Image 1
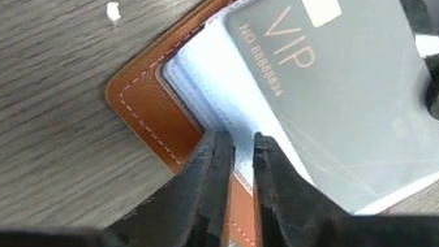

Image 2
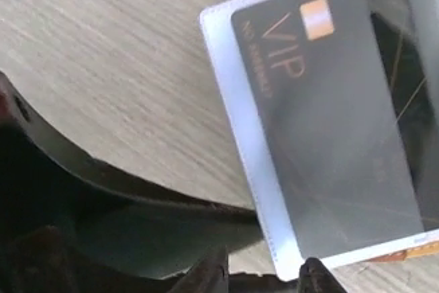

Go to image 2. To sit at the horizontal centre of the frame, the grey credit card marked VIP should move left.
